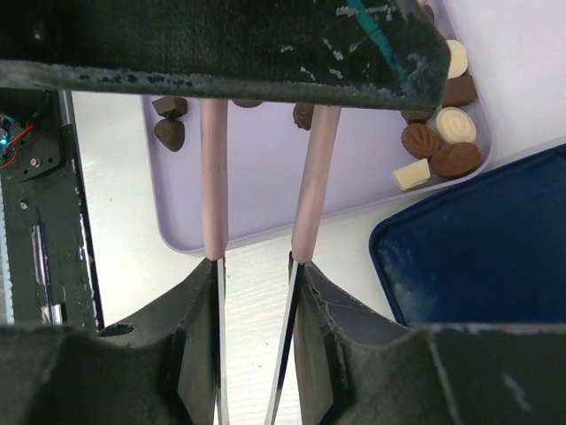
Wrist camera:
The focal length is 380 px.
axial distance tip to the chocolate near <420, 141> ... 15.7 centimeters
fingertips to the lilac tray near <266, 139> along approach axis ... 20.7 centimeters
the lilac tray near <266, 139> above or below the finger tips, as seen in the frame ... Above
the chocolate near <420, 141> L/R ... Right
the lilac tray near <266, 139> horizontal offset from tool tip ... Right by 0.7 centimeters
